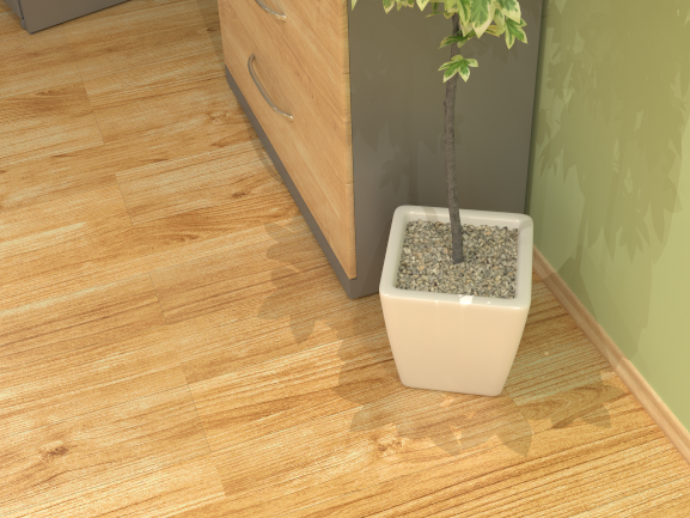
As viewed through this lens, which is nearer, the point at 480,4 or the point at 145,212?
the point at 480,4

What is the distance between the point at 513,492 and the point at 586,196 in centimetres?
65

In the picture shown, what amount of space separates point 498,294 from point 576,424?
352mm

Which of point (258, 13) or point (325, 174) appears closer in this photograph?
point (325, 174)

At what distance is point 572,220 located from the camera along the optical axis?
8.03ft

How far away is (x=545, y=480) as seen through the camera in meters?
2.20

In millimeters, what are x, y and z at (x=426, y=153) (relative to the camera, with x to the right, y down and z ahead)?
(184, -239, 2403)

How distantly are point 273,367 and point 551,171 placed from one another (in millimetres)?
786

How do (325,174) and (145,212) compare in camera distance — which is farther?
(145,212)

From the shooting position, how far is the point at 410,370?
7.66 ft

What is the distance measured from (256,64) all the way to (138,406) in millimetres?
1048

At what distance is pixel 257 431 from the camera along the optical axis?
231cm

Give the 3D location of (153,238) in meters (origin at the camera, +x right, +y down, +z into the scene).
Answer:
(-0.51, -0.05, 2.81)

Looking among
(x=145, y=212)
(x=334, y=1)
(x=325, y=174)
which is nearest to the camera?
(x=334, y=1)

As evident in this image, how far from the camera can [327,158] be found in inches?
97.1

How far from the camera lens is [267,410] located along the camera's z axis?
236cm

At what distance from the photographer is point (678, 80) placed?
6.27ft

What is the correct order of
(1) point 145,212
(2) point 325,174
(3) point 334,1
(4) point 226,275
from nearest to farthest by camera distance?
(3) point 334,1, (2) point 325,174, (4) point 226,275, (1) point 145,212

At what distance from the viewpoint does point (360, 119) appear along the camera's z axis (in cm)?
227

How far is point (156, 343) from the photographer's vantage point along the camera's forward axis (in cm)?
252

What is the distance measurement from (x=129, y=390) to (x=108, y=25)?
1.77 meters

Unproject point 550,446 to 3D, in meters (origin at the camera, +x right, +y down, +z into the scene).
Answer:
(0.43, 0.39, 2.27)

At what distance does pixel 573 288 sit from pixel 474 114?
0.49m
